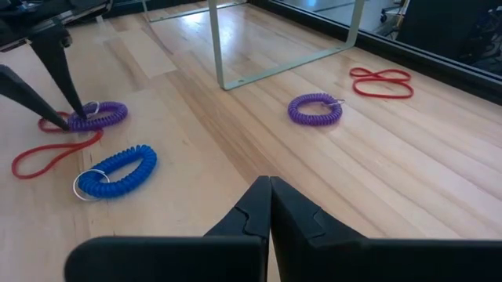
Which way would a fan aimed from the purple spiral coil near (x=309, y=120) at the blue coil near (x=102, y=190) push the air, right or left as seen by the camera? left
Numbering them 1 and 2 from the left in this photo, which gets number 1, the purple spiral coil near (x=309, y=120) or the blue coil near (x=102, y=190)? the blue coil
